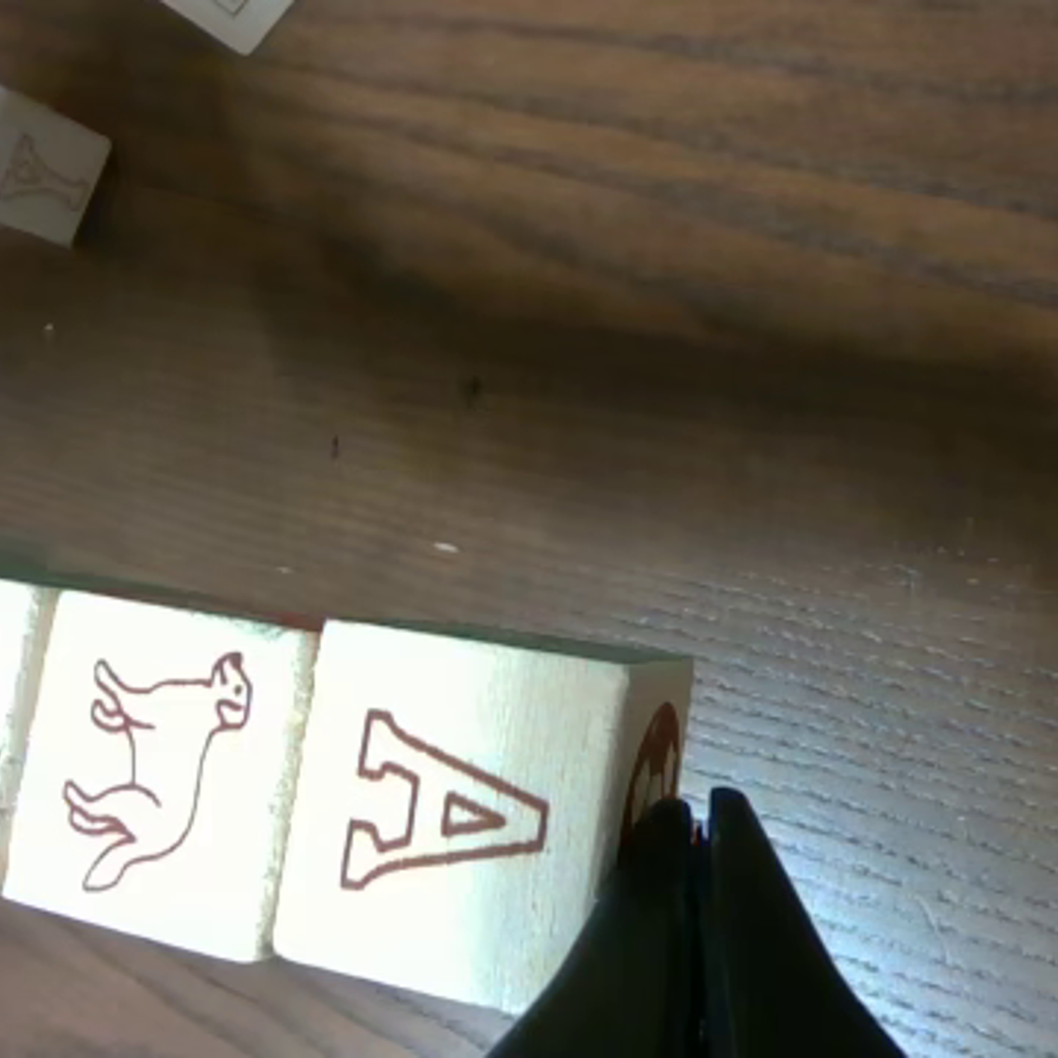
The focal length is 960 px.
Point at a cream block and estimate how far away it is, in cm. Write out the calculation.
Location: (495, 745)
Edge pixels: (450, 997), (511, 638)
Apparent size = sqrt((511 - 450)**2 + (997 - 638)**2) = 364 px
Physical size ~ 3.0 cm
Depth = focal length * physical size / apparent size = 960 * 3.0 / 364 = 7.9 cm
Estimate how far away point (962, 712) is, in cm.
16.9
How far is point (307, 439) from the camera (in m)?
0.221
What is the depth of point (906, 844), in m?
0.171
